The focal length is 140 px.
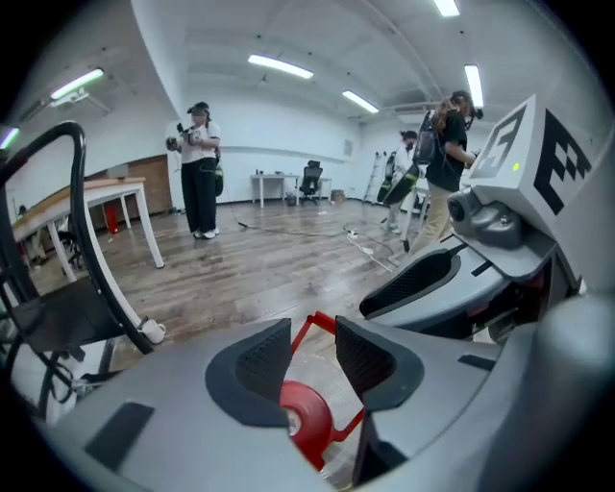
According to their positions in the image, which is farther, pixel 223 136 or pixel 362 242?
pixel 223 136

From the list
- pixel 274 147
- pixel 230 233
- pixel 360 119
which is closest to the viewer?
pixel 230 233

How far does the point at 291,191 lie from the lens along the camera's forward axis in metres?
4.519

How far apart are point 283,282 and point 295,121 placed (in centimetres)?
464.7

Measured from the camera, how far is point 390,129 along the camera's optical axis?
3.827 m

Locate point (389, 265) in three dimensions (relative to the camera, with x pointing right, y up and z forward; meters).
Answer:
(0.750, -0.192, 1.331)

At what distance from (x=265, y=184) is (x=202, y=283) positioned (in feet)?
12.552

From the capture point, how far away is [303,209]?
10.750ft

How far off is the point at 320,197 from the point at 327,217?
270.4cm

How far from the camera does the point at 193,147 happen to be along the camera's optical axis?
3.613ft

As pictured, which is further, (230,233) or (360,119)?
(360,119)

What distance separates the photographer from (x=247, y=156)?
11.043 ft

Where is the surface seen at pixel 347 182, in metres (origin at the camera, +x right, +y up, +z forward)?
(1.385, 2.595, 5.539)

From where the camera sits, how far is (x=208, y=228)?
1519mm

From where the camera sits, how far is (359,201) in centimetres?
574.5

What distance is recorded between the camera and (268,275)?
3.447 ft

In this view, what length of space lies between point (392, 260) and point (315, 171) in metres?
3.002

